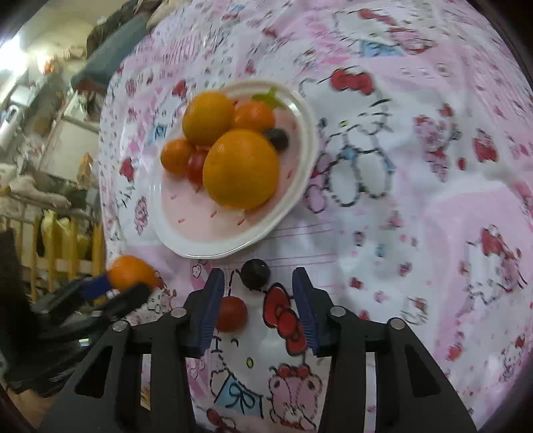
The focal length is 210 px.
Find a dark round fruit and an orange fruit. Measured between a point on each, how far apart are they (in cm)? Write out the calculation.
Dark round fruit: at (254, 271), depth: about 15.3 cm
Orange fruit: at (241, 166), depth: about 13.7 cm
Difference across the image: about 7.6 cm
Depth difference = 15.3 - 13.7 = 1.6 cm
Distance = sqrt(difference across the image^2 + depth difference^2) = sqrt(7.6^2 + 1.6^2) = 7.8 cm
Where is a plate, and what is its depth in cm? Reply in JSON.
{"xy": [191, 224], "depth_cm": 20.3}
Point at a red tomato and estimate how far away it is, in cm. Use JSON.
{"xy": [195, 166], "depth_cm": 19.6}
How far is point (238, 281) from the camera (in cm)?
17.5
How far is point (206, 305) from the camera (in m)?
0.085
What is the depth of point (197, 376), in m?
0.158
